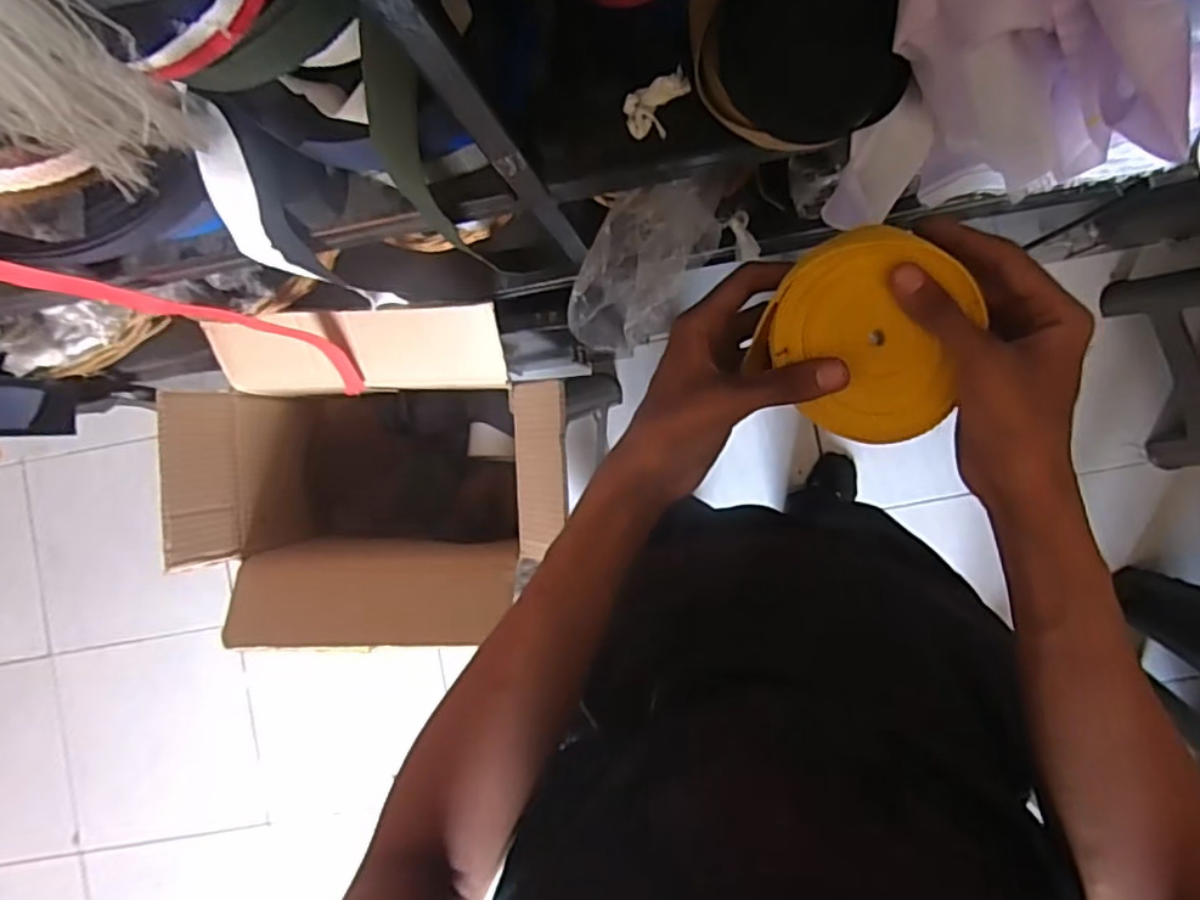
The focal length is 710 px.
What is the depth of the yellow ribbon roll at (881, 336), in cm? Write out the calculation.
Edges: (920, 237), (824, 431)
Actual size ≈ 10.8 cm
Size in pixels = sqrt((920 - 824)^2 + (431 - 237)^2) = 216 px
Distance = focal length * actual size / size in pixels = 710 * 10.8 / 216 = 35.5 cm
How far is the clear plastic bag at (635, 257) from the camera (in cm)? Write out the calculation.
Edges: (684, 178), (602, 353)
Actual size ≈ 15.0 cm
Size in pixels = sqrt((684 - 602)^2 + (353 - 178)^2) = 193 px
Distance = focal length * actual size / size in pixels = 710 * 15.0 / 193 = 55.2 cm
